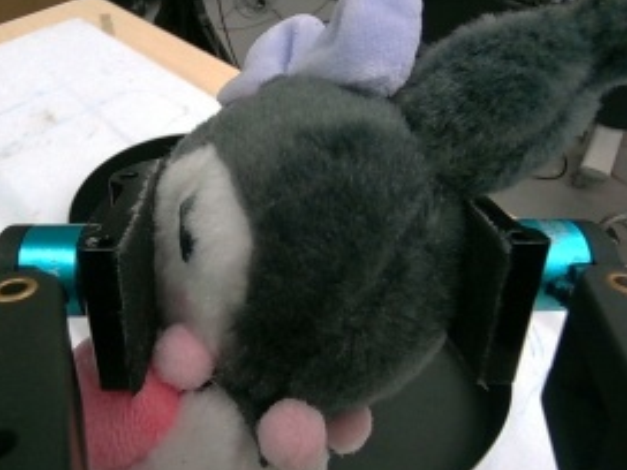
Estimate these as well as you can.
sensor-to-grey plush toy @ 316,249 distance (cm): 8.3
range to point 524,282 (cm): 8.8
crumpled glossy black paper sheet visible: no
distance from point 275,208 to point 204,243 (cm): 1.4
